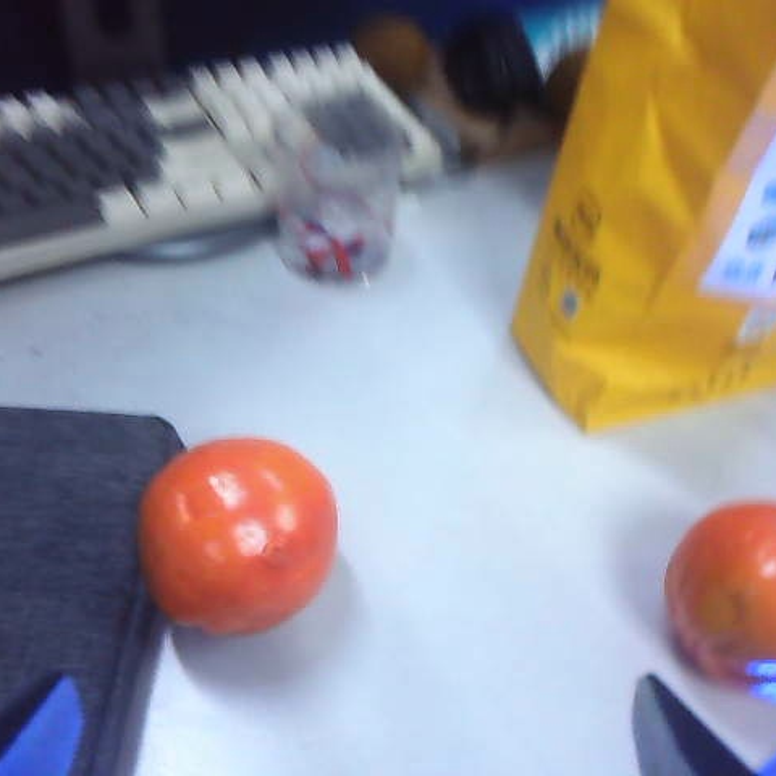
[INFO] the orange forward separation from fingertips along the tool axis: 13.3 centimeters
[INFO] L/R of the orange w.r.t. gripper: right
